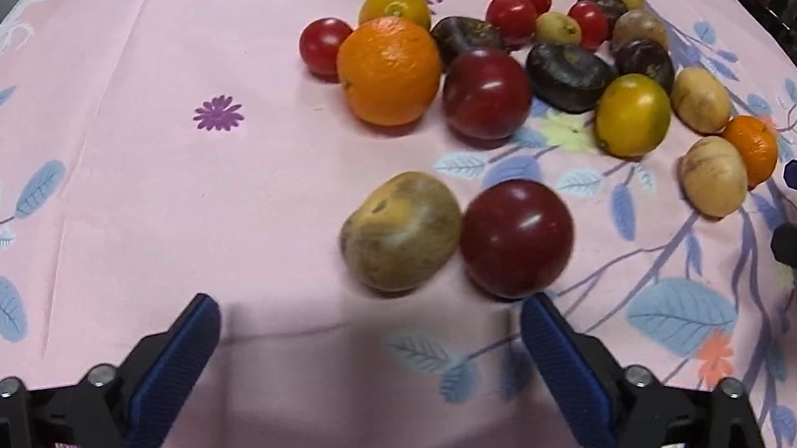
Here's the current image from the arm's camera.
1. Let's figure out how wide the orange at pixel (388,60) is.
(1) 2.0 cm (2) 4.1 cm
(2)
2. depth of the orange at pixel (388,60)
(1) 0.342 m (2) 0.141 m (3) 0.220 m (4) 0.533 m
(2)
